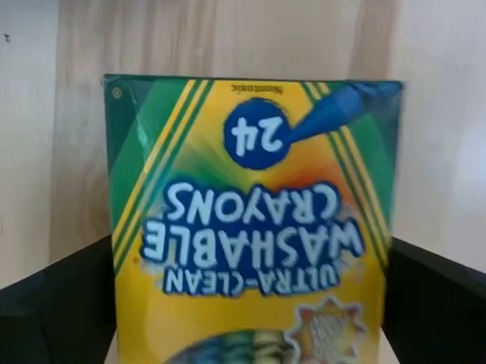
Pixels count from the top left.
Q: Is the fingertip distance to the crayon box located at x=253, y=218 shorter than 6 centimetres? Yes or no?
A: yes
